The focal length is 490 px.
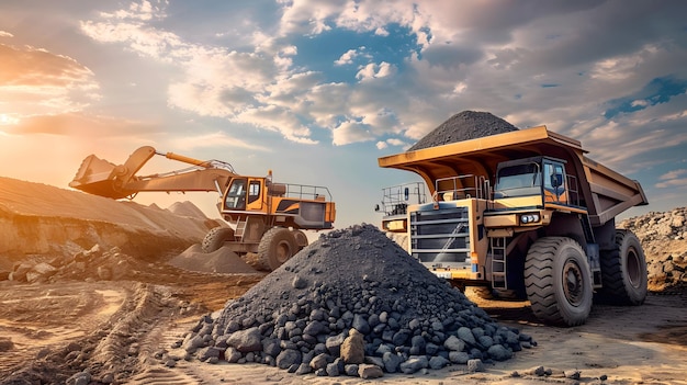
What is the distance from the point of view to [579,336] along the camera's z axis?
7930 millimetres

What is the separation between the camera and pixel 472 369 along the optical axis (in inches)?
237

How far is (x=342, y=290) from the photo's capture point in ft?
24.4

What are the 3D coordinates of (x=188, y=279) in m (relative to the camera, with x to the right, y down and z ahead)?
(-5.22, 2.91, 16.45)

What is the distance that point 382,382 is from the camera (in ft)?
18.5

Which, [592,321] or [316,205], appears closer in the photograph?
[592,321]

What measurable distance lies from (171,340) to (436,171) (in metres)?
6.77

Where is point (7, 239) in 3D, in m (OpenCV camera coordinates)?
(-14.14, 1.98, 20.58)

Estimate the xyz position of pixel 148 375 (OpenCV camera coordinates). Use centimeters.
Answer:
(-240, 226, 603)

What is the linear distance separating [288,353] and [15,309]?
8.32m

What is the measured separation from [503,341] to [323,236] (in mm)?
3721

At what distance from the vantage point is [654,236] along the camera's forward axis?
2669 centimetres

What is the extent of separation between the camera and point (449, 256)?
916 cm

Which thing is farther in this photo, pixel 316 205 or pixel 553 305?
pixel 316 205

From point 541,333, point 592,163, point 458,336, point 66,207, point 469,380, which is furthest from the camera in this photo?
point 66,207

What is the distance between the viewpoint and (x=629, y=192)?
13266 mm

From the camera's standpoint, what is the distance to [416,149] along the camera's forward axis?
11.1 meters

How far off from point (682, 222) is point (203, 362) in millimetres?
29381

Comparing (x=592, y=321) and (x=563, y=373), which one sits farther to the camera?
(x=592, y=321)

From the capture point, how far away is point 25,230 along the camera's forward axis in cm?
2117

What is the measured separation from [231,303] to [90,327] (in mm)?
3306

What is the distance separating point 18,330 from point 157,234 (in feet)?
58.2

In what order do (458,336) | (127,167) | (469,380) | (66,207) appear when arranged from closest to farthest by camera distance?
(469,380), (458,336), (127,167), (66,207)
